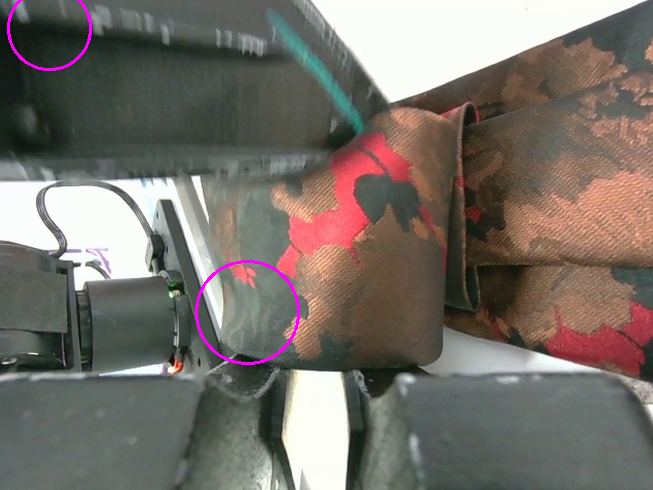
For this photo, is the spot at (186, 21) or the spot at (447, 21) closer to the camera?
spot at (186, 21)
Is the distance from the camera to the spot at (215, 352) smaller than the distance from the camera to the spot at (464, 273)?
no
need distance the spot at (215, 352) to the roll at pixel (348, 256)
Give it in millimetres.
193
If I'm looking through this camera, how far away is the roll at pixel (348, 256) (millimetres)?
85
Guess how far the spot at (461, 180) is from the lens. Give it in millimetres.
95
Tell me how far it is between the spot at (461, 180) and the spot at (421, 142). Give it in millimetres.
15
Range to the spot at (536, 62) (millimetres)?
87
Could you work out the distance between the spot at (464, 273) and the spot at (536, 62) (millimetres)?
49
